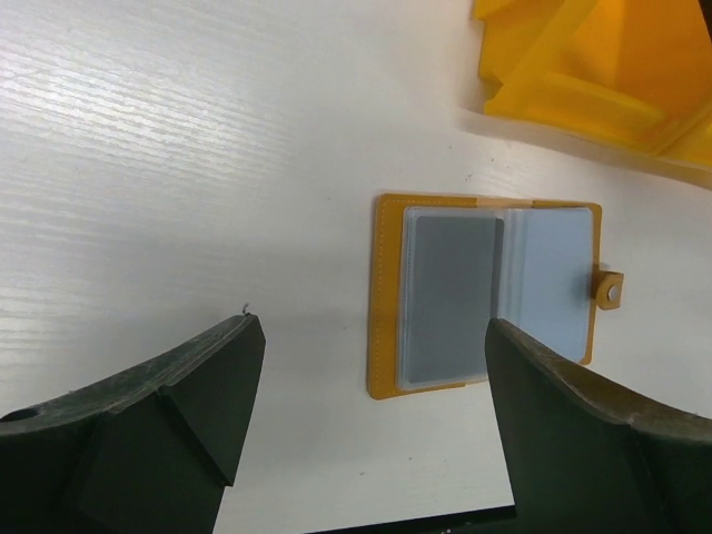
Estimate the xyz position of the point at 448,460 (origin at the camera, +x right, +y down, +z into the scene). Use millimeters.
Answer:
(54, 111, 272)

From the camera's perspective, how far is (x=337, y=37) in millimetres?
217

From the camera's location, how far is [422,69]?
0.234 m

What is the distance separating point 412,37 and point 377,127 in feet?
0.154

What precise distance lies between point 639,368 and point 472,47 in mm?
250

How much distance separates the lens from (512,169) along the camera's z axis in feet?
0.865

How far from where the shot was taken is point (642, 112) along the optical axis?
23.3 centimetres

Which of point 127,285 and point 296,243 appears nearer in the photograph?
point 127,285

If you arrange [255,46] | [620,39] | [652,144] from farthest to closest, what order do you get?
1. [620,39]
2. [652,144]
3. [255,46]

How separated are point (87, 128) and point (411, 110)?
0.453 feet

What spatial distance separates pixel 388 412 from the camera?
252 mm

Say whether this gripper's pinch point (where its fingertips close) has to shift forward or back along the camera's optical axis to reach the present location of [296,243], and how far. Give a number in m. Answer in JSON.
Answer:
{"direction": "forward", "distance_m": 0.072}

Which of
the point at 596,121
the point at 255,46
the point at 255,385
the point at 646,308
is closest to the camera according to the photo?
the point at 255,385

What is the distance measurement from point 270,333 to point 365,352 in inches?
1.95

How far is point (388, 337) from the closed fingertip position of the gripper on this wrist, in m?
0.097

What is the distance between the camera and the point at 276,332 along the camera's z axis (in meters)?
0.223

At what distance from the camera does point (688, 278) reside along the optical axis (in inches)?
13.37

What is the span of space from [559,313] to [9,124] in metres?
0.279

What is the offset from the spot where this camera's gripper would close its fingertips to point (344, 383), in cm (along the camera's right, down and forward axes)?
(-1.1, 3.9, 9.1)

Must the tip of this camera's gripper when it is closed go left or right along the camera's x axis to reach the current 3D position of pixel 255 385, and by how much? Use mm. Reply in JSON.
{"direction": "left", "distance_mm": 34}

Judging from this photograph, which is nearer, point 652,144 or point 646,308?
point 652,144

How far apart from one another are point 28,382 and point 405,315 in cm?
16.1

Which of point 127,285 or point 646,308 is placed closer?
point 127,285

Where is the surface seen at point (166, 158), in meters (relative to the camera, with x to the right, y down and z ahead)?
(-0.075, -0.043, 0.196)

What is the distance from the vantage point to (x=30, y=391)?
0.188 metres

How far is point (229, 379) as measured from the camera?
0.123 m

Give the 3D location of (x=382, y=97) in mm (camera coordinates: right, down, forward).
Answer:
(13, -80, 229)
